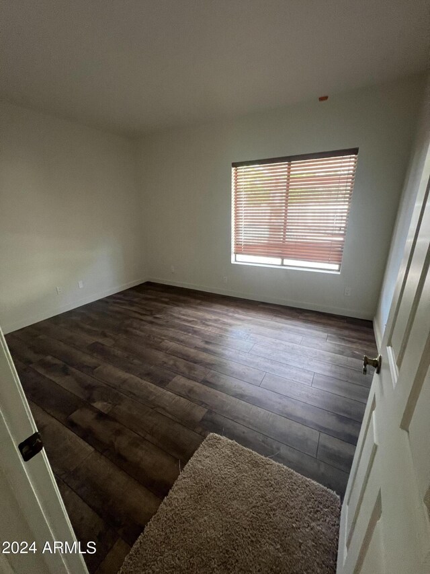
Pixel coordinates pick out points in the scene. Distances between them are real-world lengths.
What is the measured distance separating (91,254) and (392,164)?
14.2 ft

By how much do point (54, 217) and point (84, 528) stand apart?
3.44m

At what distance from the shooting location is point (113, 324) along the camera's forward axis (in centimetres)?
306

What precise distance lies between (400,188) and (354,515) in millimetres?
2980

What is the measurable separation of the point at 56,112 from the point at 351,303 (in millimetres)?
4646

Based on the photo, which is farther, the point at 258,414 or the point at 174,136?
the point at 174,136

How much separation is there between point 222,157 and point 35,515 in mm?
3805

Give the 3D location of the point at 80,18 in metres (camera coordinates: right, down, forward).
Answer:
(-0.91, -1.81, 1.51)

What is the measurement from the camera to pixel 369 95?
240cm

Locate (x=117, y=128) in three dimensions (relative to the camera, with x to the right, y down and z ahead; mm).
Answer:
(-1548, -2500, 3539)

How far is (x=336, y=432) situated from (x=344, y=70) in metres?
3.08

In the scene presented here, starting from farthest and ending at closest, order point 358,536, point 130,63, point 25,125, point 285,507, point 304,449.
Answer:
point 25,125 → point 130,63 → point 304,449 → point 285,507 → point 358,536

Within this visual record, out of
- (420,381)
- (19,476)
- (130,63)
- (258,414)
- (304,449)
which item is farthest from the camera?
(130,63)

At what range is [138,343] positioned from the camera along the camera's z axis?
2.59 meters

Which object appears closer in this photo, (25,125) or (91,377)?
(91,377)

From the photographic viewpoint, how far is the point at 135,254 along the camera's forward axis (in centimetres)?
455

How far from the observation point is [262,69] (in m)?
2.07

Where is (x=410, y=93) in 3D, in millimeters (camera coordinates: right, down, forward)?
(1975, -1945, 2254)

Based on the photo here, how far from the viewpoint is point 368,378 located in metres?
1.99

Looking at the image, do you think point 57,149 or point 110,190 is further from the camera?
point 110,190

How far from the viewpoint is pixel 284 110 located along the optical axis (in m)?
2.83

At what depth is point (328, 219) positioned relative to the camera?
2945 mm

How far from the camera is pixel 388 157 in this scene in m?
2.47
